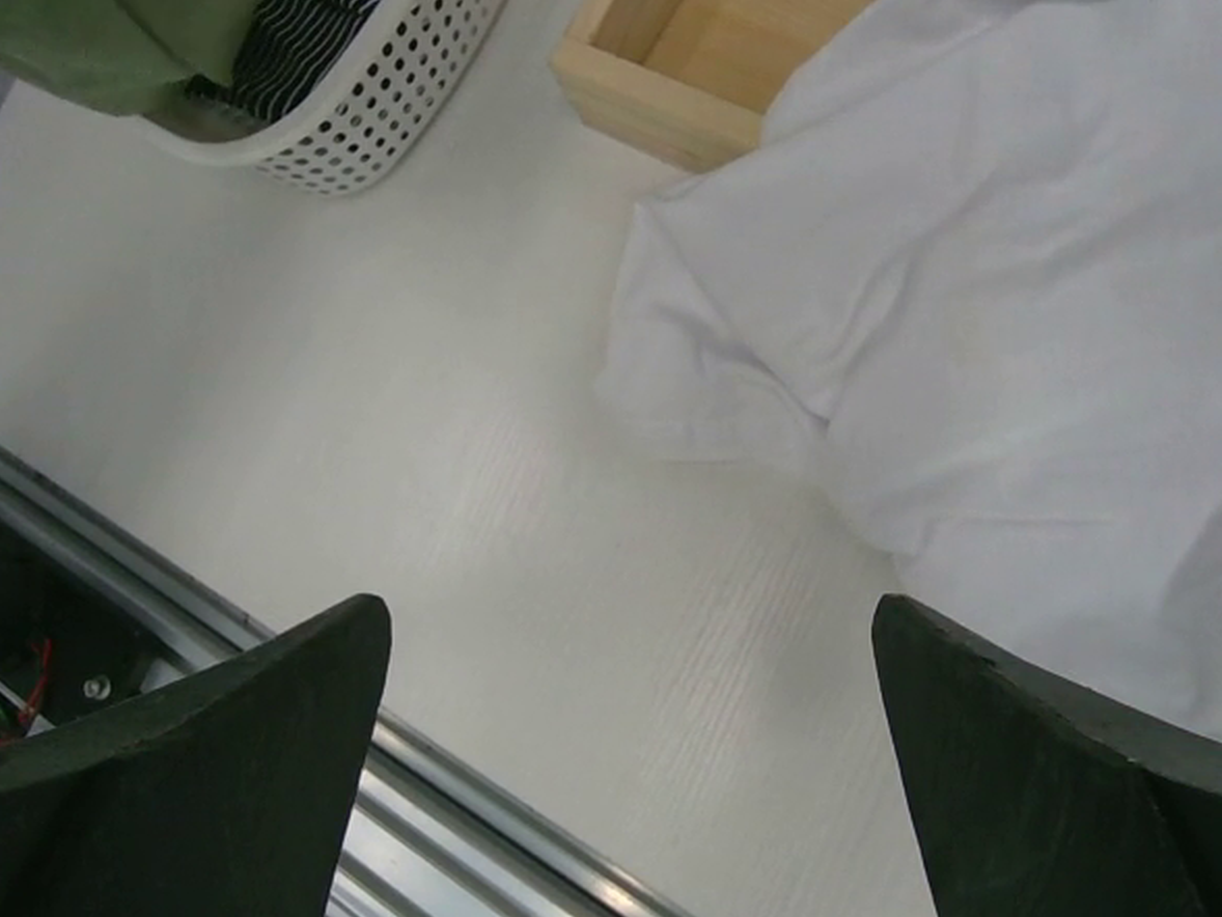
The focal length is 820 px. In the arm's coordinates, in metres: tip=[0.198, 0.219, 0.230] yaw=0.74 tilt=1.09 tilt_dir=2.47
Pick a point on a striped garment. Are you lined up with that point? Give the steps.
Striped garment: at (301, 32)
Where the gripper would land if lowered vertically: (773, 639)
Gap right in the image ≈ -0.237 m
Gap up in the image ≈ 0.318 m
Image right, in the arm's axes = (cos(yaw), sin(yaw)) = (cos(0.74), sin(0.74)) = (0.738, 0.674)
Image up, in the arm's axes = (-sin(yaw), cos(yaw)) = (-0.674, 0.738)
Move = gap right · image right + gap up · image up = -0.237 · (0.738, 0.674) + 0.318 · (-0.674, 0.738) = (-0.389, 0.075) m
Goal = tip + move = (0.198, 0.219) + (-0.389, 0.075) = (-0.191, 0.294) m
Length of the move = √((-0.389)² + 0.075²) = 0.396 m
Lined up (within 0.02 m)? 0.396 ≥ 0.02, so no
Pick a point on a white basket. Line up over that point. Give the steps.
White basket: at (380, 96)
Where the gripper would land if lowered vertically: (773, 639)
Gap right in the image ≈ -0.176 m
Gap up in the image ≈ 0.257 m
Image right, in the arm's axes = (cos(yaw), sin(yaw)) = (cos(0.74), sin(0.74)) = (0.738, 0.674)
Image up, in the arm's axes = (-sin(yaw), cos(yaw)) = (-0.674, 0.738)
Move = gap right · image right + gap up · image up = -0.176 · (0.738, 0.674) + 0.257 · (-0.674, 0.738) = (-0.303, 0.071) m
Goal = tip + move = (0.198, 0.219) + (-0.303, 0.071) = (-0.105, 0.290) m
Length of the move = √((-0.303)² + 0.071²) = 0.311 m
Already lined up (within 0.02 m)? 0.311 ≥ 0.02, so no
